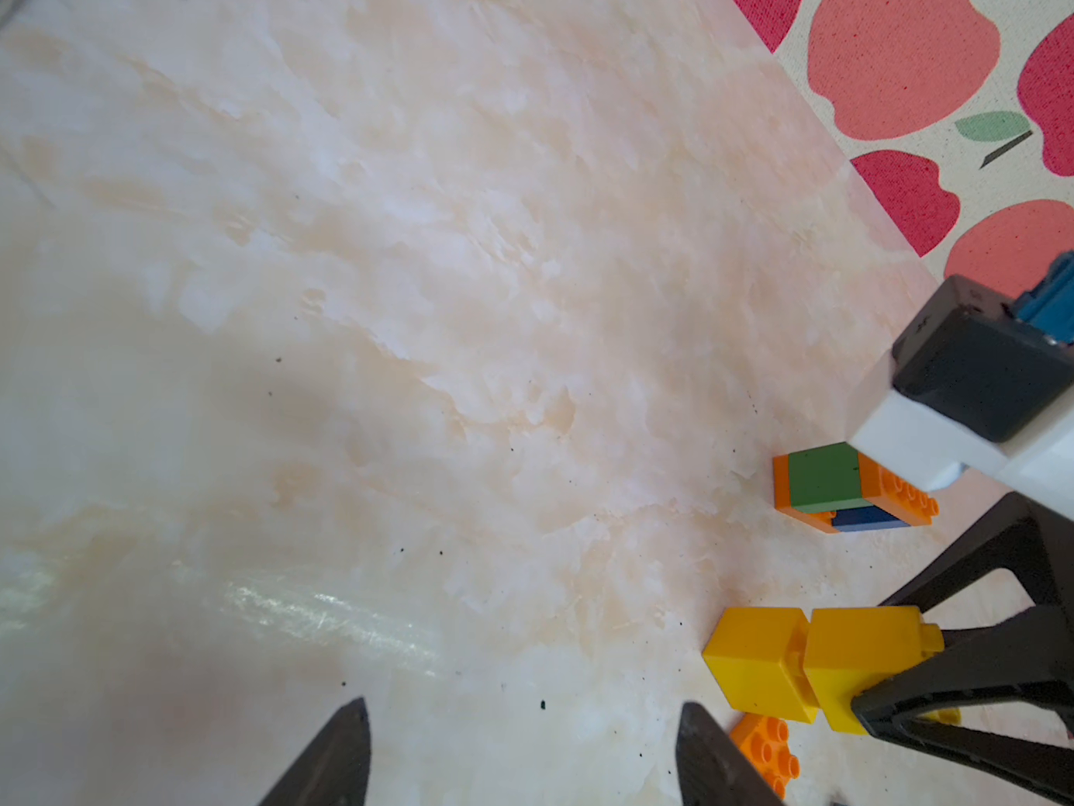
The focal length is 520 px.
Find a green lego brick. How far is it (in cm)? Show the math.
Pixel: (820, 469)
Opposite edges: (818, 447), (831, 510)
Size in pixels = √((831 − 818)² + (510 − 447)²) = 64 px
Physical size ≈ 3.4 cm
Distance = focal length × physical size / size in pixels = 520 × 3.4 / 64 = 27.6 cm
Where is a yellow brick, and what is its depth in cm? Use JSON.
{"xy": [753, 654], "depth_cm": 22.5}
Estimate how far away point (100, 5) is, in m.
0.152
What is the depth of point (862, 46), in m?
0.496
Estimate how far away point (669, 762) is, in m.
0.219
